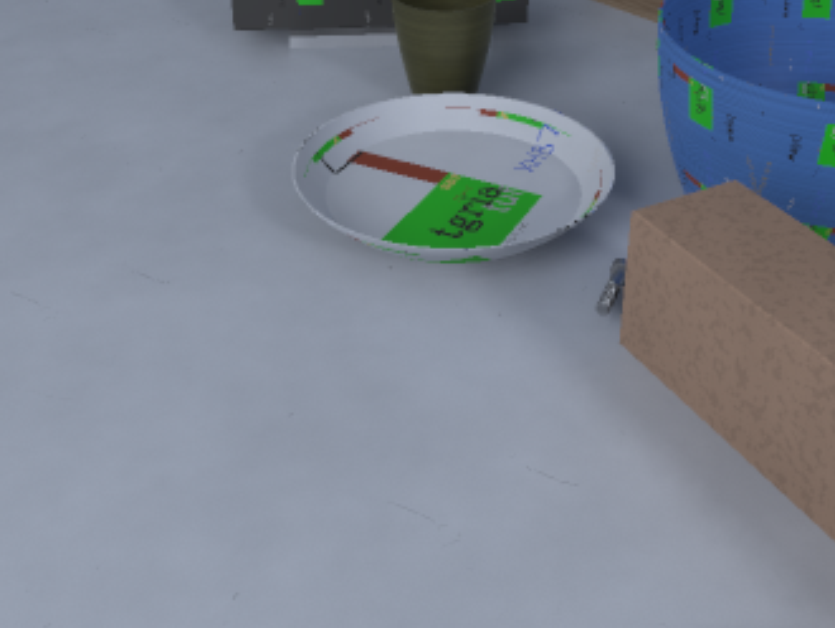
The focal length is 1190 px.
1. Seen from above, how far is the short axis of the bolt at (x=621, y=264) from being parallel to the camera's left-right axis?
Approximately 23°
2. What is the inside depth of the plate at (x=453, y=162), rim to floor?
Approximately 1.4 cm
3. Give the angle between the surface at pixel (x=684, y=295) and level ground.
Approximately 90°
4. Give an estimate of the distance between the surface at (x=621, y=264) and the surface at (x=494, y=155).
Approximately 11.3 cm
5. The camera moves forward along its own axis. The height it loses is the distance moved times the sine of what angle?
Approximately 36°
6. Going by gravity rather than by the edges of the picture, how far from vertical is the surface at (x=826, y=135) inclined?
Approximately 5°
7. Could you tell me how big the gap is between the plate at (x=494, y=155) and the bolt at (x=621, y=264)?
Approximately 2.2 cm
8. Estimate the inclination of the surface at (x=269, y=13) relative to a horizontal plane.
Approximately 82°
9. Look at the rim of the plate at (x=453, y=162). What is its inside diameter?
Approximately 14.5 cm
